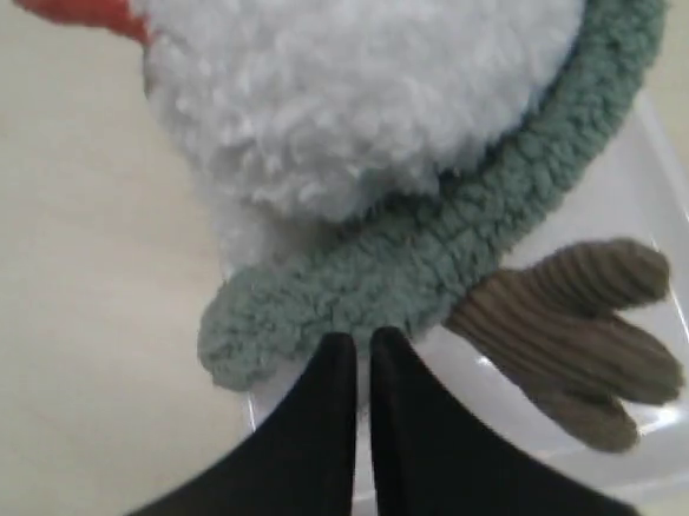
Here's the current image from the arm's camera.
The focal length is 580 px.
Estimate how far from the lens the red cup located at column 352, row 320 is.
I can't see the red cup here.

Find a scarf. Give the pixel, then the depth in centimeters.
column 434, row 263, 13.1 cm

